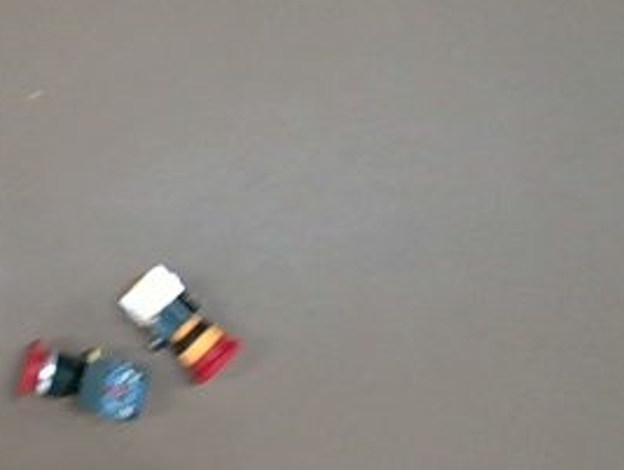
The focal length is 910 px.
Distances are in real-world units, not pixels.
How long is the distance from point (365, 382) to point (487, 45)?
0.800 feet

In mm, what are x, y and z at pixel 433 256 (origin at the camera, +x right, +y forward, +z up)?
(79, 632, -14)

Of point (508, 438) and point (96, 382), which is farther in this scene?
point (508, 438)

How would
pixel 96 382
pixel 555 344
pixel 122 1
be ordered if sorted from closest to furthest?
pixel 96 382 → pixel 122 1 → pixel 555 344

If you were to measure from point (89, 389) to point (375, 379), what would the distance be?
0.627ft

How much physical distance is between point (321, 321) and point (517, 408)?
0.476 feet

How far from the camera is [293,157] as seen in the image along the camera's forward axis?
617mm

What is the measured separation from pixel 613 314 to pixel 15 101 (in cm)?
42.9

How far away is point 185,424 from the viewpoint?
59.3 centimetres

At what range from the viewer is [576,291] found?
64.9 centimetres

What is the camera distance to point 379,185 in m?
0.627

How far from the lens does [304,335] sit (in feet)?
2.008

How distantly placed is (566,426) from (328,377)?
0.542ft

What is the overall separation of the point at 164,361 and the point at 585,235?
298mm

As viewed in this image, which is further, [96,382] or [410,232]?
[410,232]

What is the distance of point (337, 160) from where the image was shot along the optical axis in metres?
0.623

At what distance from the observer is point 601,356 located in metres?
0.650

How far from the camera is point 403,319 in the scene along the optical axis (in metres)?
0.625

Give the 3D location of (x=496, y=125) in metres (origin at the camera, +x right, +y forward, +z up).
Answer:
(0.122, 0.645, 0.074)

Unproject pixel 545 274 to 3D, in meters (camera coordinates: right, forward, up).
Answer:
(0.155, 0.646, -0.027)

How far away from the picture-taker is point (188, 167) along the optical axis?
0.603m

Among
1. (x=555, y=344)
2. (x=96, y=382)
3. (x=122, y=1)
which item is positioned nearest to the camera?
(x=96, y=382)
